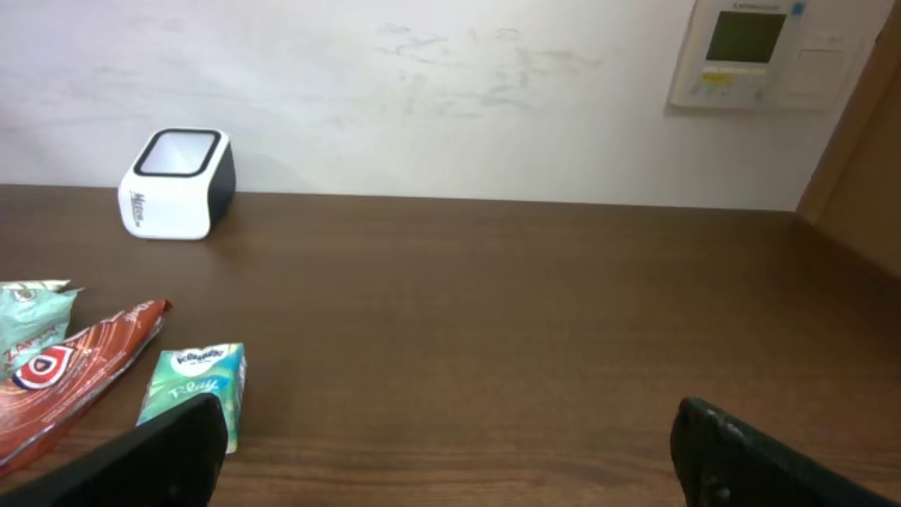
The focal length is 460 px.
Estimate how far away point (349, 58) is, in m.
0.542
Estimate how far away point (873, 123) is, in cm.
58.4
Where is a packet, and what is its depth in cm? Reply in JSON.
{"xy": [48, 395], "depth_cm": 27.1}
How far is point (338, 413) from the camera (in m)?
0.302
